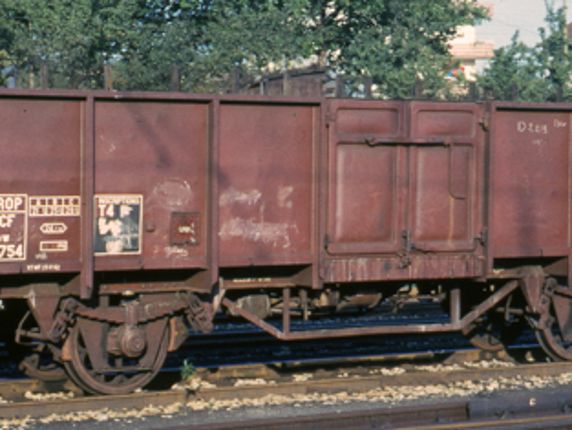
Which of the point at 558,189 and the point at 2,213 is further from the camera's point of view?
the point at 558,189

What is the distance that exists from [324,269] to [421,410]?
6.44ft

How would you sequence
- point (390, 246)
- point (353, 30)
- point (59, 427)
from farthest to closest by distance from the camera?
point (353, 30), point (390, 246), point (59, 427)

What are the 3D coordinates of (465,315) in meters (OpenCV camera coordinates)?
(2.19, 1.23, 10.87)

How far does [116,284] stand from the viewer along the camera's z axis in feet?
29.5

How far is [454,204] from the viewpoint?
9.83 meters

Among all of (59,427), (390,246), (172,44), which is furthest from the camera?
(172,44)

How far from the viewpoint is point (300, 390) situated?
921 cm

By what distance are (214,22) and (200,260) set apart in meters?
22.1

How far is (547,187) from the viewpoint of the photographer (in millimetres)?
10151

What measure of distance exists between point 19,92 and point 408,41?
987 inches

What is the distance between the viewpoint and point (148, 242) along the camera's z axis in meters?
8.77

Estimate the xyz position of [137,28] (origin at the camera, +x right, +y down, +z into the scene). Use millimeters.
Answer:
(-4813, -6067, 29138)

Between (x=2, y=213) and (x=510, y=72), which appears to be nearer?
(x=2, y=213)

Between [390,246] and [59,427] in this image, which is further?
[390,246]

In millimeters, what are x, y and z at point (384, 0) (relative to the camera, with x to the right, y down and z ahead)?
(3677, -7959, 33110)

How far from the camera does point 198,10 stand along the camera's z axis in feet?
106

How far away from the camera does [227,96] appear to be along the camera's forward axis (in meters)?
8.84

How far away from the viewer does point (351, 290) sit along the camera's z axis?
33.1 ft

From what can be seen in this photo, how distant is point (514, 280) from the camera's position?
10.5 metres

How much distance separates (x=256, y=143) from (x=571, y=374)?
4568mm

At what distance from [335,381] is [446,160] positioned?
2698 mm

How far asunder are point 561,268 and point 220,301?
410cm
